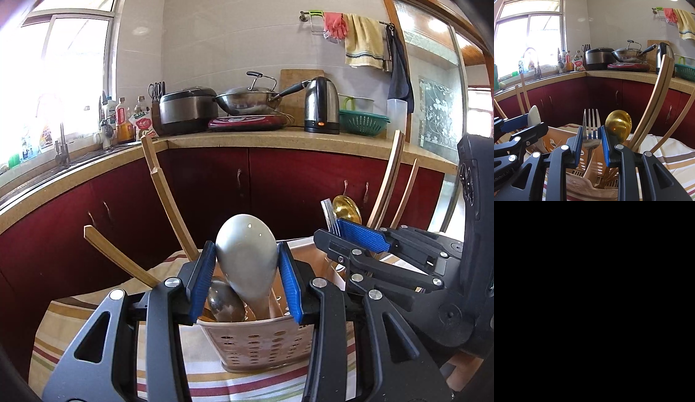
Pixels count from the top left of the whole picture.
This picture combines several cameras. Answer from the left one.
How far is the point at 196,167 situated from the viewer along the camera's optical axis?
0.732m

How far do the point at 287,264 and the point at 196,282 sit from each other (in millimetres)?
47

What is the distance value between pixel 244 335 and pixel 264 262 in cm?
5.8

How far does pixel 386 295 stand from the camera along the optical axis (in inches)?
2.72

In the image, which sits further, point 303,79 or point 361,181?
point 303,79

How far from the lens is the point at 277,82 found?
93.4cm

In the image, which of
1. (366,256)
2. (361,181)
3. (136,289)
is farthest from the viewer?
(361,181)

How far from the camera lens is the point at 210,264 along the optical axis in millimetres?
103

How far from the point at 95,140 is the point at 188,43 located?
97.6cm

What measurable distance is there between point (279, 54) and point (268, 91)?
1.523ft

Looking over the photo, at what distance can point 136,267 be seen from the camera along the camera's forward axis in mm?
75

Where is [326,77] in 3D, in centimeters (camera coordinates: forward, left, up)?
(86.9, -46.3, 70.7)

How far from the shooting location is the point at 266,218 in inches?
27.83

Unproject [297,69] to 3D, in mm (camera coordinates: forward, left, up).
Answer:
(896, -295, 759)

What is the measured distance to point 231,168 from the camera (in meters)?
0.678

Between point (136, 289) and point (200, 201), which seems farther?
point (200, 201)

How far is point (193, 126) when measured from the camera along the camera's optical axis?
83.2 centimetres
